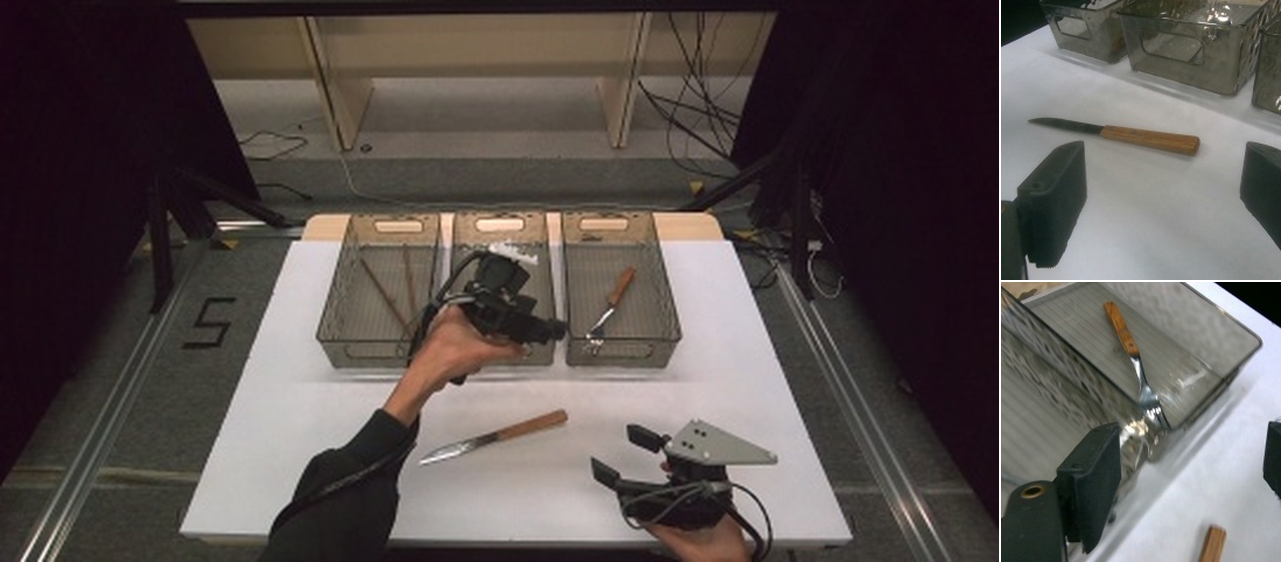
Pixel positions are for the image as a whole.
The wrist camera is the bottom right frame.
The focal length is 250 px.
more distant of the wooden-handled fork seen at (1133, 358) / the spot at (1213, 522): The wooden-handled fork seen at (1133, 358)
more distant of the spot at (1146, 539) / the spot at (1021, 533): The spot at (1146, 539)
more distant of the spot at (1112, 525) / the spot at (1085, 494): The spot at (1112, 525)
the wooden-handled fork seen at (1133, 358) to the spot at (1213, 522) dist: 19.8 centimetres
true distance the spot at (1021, 533) to the spot at (1026, 461): 19.9 centimetres
the spot at (1246, 475) camera range: 25.5 centimetres
viewer distance to the spot at (1026, 461): 23.8 centimetres
